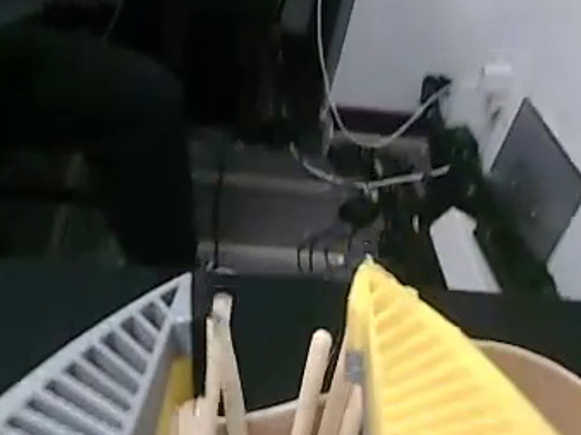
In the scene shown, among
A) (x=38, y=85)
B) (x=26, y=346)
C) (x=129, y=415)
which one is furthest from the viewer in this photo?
(x=38, y=85)

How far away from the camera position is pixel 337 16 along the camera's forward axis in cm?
152.9

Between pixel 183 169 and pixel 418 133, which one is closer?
pixel 183 169

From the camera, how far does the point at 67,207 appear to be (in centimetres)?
145.4

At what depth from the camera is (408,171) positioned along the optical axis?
5.185ft

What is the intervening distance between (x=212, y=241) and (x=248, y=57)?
401 millimetres

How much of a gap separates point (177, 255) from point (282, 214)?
403 millimetres

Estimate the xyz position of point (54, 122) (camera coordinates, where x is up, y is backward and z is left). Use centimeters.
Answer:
(11.7, -95.3, 29.5)

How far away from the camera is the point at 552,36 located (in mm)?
1239

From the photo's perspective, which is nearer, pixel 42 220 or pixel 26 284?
pixel 26 284

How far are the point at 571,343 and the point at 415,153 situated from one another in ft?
3.697

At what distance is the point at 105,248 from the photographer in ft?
4.586

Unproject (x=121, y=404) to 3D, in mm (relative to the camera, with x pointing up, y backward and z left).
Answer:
(-23, -99, 21)

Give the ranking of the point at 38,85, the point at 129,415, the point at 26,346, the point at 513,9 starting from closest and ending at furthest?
1. the point at 129,415
2. the point at 26,346
3. the point at 38,85
4. the point at 513,9

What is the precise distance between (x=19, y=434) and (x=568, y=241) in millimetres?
1208

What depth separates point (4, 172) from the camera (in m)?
1.427

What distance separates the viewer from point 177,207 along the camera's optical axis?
111.1 cm

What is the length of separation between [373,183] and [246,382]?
113.4cm

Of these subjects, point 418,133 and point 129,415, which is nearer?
point 129,415

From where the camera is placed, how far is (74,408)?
3.81 inches

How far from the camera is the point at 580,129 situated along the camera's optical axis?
3.871 feet

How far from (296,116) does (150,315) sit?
5.122 ft

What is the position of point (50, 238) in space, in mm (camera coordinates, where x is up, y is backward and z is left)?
(-37, -1389, 431)
